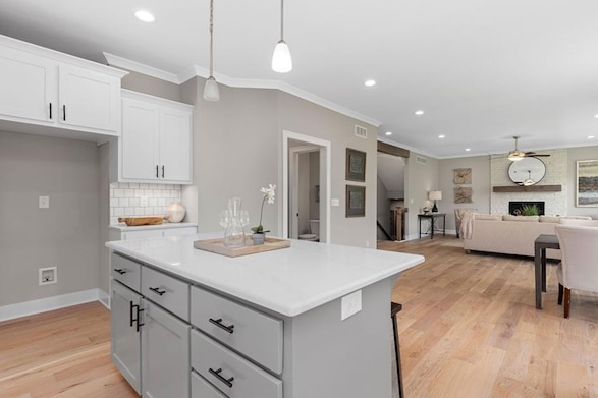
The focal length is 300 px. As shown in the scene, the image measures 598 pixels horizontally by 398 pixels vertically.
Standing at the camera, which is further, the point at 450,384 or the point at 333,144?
the point at 333,144

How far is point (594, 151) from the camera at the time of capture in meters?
7.71

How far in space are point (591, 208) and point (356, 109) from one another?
24.4ft

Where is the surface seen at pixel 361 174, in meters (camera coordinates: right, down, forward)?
(1.14, -0.44, 5.51)

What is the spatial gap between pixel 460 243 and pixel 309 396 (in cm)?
812

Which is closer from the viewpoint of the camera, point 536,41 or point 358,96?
point 536,41

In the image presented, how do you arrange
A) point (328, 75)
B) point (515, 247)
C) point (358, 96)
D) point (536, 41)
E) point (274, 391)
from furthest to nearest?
point (515, 247), point (358, 96), point (328, 75), point (536, 41), point (274, 391)

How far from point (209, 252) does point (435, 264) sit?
15.9 ft

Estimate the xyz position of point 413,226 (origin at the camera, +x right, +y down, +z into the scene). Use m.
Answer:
(3.39, 0.82, 8.86)

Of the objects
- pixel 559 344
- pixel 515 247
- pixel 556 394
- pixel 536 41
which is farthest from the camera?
pixel 515 247

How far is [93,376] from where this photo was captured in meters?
2.06

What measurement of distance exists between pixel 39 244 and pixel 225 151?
2.14 metres

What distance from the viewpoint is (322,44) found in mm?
2954

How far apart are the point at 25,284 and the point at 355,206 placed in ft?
14.5

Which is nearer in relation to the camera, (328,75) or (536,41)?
(536,41)

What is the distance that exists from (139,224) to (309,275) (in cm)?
260

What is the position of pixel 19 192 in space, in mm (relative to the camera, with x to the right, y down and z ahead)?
(-2752, -58, 3086)

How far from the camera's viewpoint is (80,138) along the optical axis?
10.9 feet

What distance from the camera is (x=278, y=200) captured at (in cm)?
401

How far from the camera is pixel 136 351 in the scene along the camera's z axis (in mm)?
1714

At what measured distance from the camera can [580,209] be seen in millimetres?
7892

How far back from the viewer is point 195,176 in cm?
359

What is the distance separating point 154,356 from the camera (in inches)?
60.5
